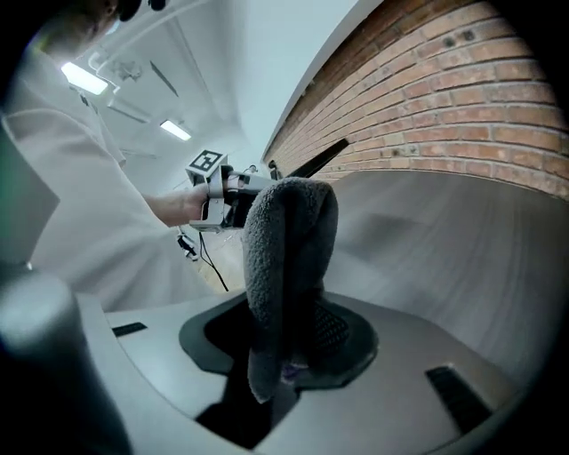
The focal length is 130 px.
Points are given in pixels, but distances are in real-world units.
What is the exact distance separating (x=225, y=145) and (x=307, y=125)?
3699 mm

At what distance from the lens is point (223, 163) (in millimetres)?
239

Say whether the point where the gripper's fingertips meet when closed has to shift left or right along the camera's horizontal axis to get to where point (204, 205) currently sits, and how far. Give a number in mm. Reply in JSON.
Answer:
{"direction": "left", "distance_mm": 136}

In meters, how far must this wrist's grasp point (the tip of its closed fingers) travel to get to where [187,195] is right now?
0.232

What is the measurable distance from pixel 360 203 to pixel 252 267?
51.0 centimetres

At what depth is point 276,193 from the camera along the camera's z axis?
7.8 cm

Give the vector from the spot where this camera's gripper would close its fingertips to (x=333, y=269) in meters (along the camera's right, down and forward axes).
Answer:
(0.121, 0.055, 0.174)

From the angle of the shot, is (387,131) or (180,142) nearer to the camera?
(387,131)

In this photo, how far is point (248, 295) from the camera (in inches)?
2.97

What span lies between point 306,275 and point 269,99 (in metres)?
1.710

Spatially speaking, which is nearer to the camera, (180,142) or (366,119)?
(366,119)

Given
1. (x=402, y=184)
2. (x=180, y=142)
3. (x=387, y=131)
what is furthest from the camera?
(x=180, y=142)

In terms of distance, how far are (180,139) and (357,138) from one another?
15.769 ft

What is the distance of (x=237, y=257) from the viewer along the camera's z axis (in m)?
2.262

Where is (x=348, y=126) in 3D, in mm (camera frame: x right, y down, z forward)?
(414, -592, 689)

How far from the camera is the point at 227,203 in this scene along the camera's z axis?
9.52 inches

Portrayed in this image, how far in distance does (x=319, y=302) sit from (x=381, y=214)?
15.34 inches

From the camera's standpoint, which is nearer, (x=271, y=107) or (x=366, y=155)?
(x=366, y=155)

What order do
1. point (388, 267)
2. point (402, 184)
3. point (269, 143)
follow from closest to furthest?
1. point (388, 267)
2. point (402, 184)
3. point (269, 143)

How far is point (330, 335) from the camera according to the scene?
0.206ft

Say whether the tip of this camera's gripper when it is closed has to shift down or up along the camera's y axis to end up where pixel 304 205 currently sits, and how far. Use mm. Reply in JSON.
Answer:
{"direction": "up", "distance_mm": 63}

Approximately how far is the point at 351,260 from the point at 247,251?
0.270m

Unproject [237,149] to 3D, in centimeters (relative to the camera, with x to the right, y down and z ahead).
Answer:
(-142.0, -229.1, 390.0)

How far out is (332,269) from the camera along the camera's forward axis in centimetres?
28.2

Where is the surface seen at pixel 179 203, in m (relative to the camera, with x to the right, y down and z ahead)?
(-0.193, -0.034, 0.215)

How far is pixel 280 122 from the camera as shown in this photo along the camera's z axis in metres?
1.352

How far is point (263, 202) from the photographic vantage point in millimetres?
78
